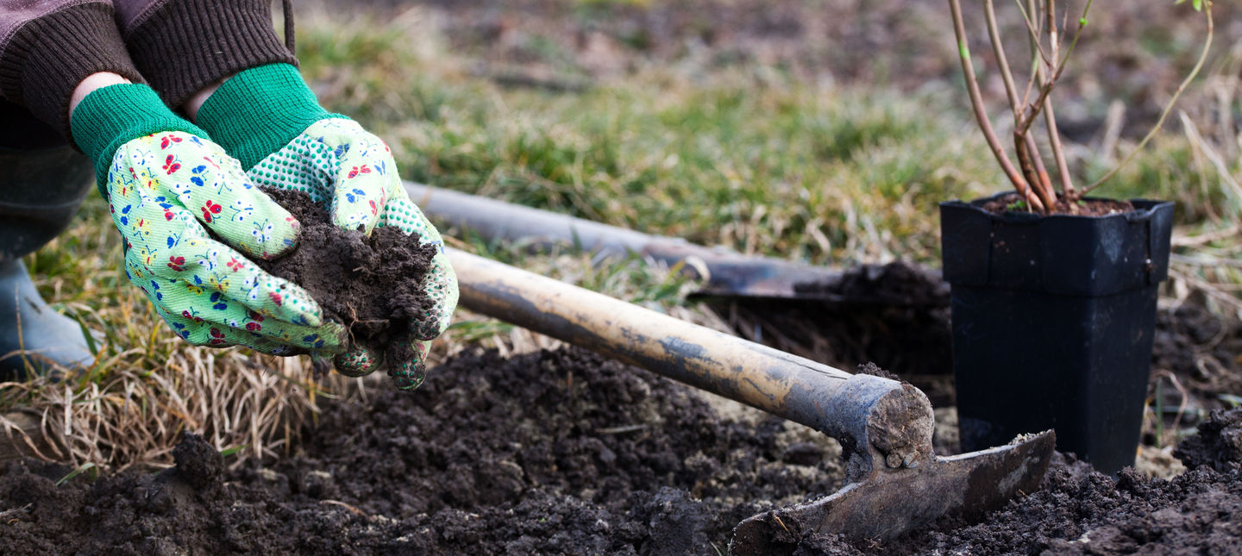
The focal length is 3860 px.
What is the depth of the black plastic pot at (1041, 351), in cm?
233.9
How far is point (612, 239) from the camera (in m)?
2.683
